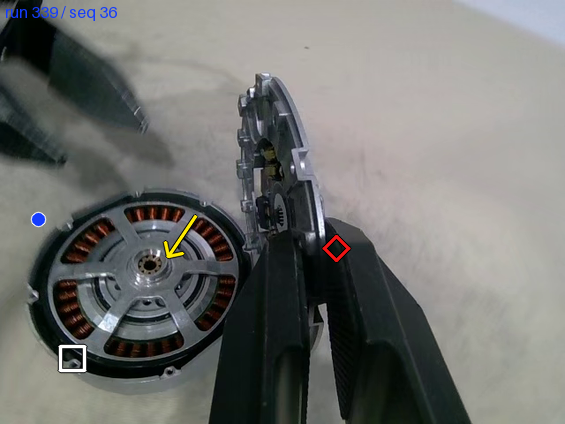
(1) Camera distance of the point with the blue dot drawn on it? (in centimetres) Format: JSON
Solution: {"value_cm": 20.6}
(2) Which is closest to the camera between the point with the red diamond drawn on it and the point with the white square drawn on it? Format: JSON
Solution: {"value": "point with the red diamond drawn on it"}
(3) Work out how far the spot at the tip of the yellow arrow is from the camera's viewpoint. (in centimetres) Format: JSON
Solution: {"value_cm": 17.0}
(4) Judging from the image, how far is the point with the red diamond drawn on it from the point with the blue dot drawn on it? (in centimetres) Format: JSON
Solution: {"value_cm": 20.2}
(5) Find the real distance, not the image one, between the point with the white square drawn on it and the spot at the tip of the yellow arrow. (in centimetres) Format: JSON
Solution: {"value_cm": 5.7}
